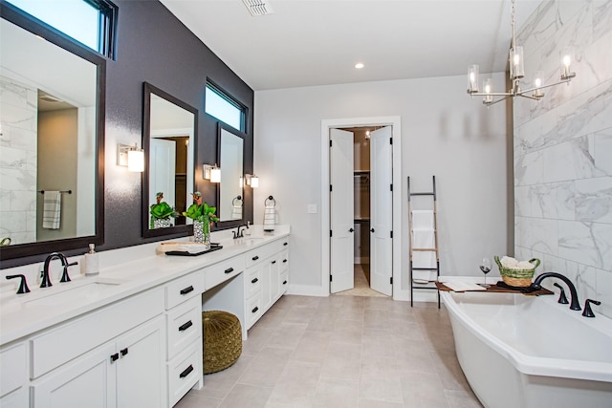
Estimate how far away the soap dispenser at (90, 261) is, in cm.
175.9
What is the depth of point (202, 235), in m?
2.658
